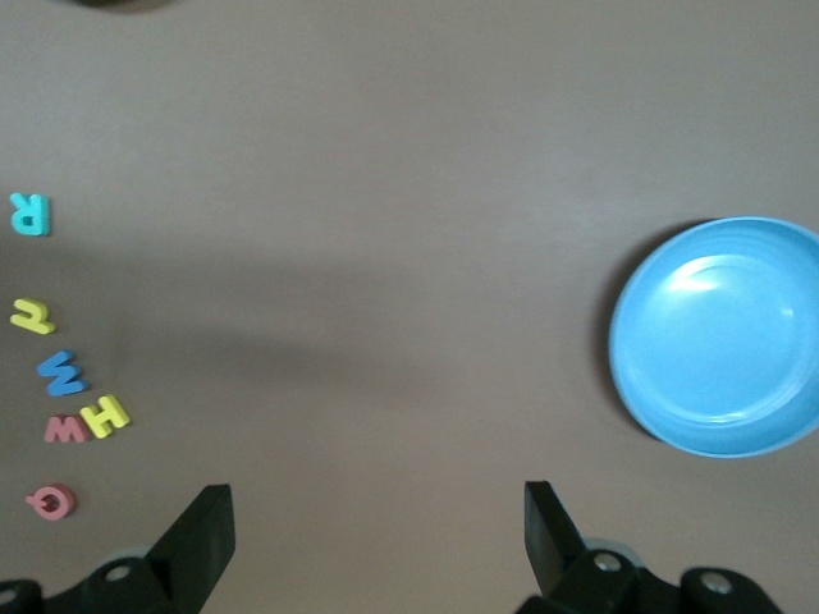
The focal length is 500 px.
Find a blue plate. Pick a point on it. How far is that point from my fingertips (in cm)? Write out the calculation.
Where the fingertips would meet: at (379, 489), depth ≈ 16.4 cm
Blue plate: at (714, 338), depth ≈ 41.0 cm
Ahead = object depth − fingertip depth = 41.0 − 16.4 = 24.6 cm
Right of the fingertips ≈ 26.4 cm
Down from the fingertips ≈ -3.5 cm
Distance = √(ahead² + right² + down²) = √(24.6² + 26.4² + (-3.5)²) = 36.3 cm
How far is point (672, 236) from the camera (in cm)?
40.7
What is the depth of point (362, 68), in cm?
39.7
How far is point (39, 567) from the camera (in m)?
0.469
